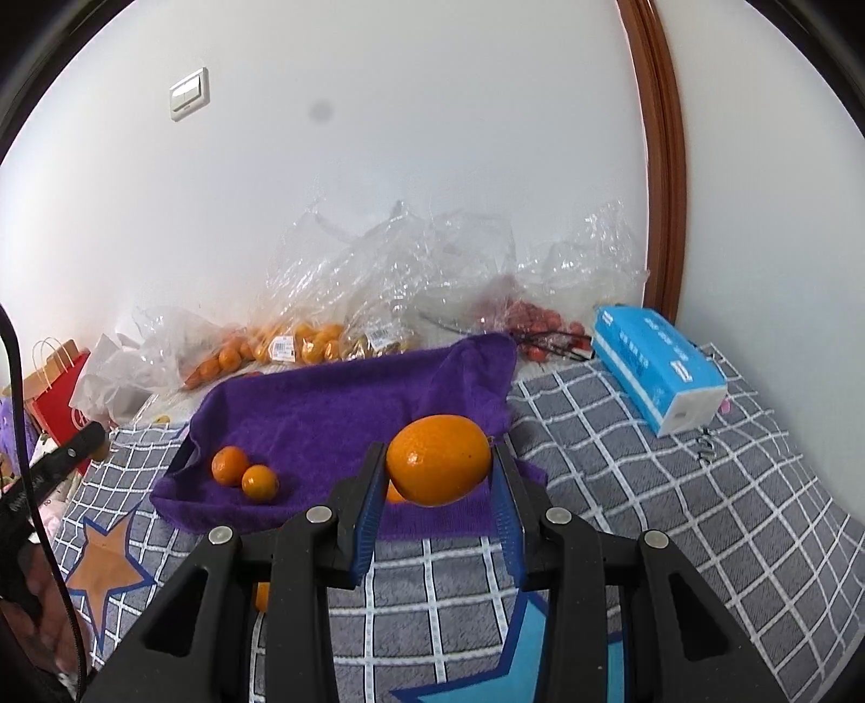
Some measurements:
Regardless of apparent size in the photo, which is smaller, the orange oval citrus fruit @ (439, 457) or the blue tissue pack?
orange oval citrus fruit
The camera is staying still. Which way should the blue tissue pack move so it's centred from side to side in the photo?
left
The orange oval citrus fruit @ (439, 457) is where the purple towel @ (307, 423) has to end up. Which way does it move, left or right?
right
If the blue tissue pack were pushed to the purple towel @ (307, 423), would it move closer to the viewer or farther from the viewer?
farther
